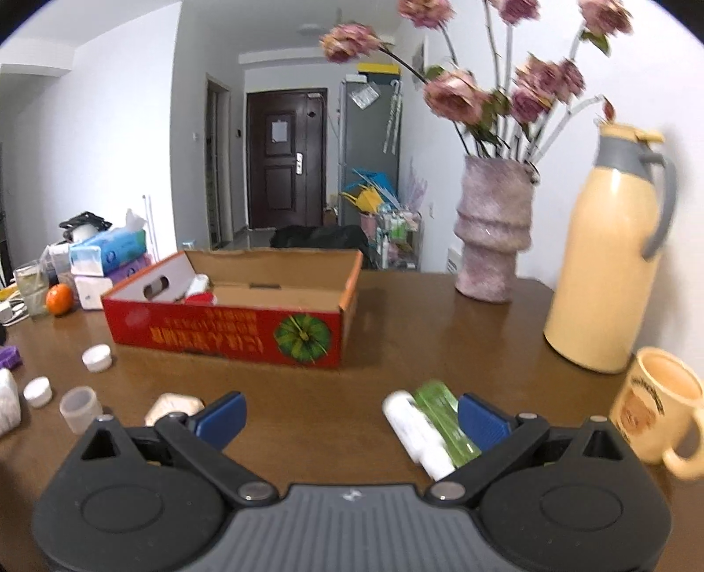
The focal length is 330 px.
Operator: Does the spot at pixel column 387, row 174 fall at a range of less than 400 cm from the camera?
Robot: Yes
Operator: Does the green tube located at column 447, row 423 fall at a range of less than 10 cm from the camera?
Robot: No
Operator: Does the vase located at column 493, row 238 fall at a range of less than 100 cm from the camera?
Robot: Yes
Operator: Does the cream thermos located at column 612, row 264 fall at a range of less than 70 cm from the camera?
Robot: Yes
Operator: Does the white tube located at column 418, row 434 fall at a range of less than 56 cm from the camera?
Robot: Yes
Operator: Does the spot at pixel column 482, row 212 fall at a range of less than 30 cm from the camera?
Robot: No
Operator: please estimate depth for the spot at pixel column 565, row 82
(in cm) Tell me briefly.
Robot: About 30.0 cm.
